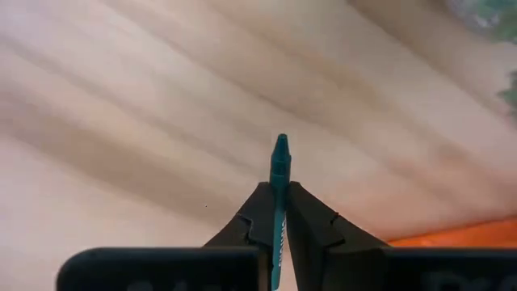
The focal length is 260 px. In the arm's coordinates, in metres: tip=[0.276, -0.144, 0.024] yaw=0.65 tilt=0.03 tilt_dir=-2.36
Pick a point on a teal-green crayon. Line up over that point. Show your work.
Teal-green crayon: pixel (279, 165)
Spot straight below the gripper: (278, 161)
Error right in the image ≈ -0.001 m
Error up in the image ≈ 0.015 m
Image right, in the arm's axes = (cos(yaw), sin(yaw)) = (cos(0.65), sin(0.65)) = (0.796, 0.605)
Image up, in the arm's axes = (-sin(yaw), cos(yaw)) = (-0.605, 0.796)
Move = error right * image right + error up * image up = -0.001 * (0.796, 0.605) + 0.015 * (-0.605, 0.796) = (-0.010, 0.011) m
Goal = tip + move = (0.276, -0.144) + (-0.010, 0.011) = (0.266, -0.133) m
Length of the move = sqrt((-0.010)^2 + 0.011^2) = 0.015 m
Lined up before the move (within 0.02 m)? 0.015 < 0.02, so yes
